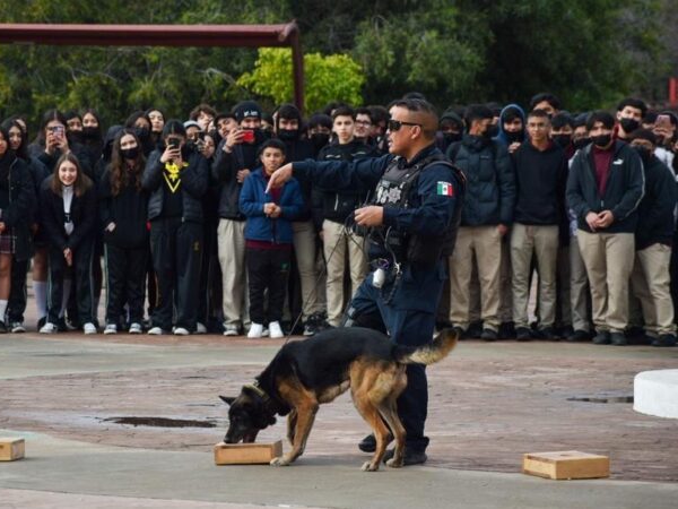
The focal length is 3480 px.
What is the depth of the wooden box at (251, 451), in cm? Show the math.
Edges: (213, 455), (282, 452)
Physical size ≈ 38.9 cm
Size in the image = √((282 - 213)² + (455 - 452)²) = 69 px
Depth = focal length × physical size / size in the image = 3480 × 38.9 / 69 = 1961.9 cm
